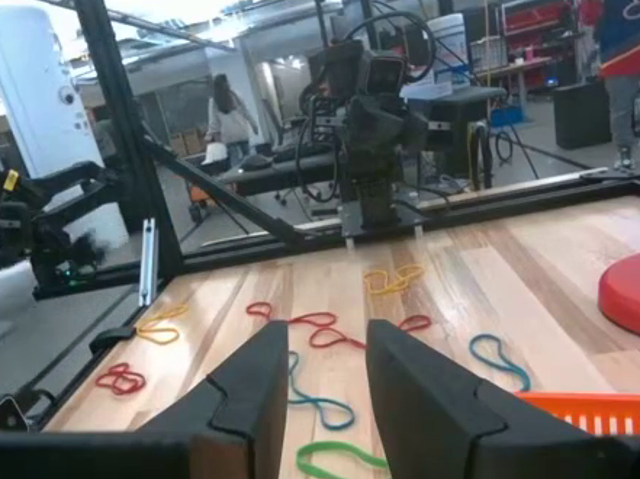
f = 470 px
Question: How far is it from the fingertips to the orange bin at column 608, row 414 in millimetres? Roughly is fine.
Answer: Approximately 230mm.

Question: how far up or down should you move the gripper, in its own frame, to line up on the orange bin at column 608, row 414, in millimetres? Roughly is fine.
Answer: 113mm down.

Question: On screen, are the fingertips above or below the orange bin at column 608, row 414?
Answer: Above.

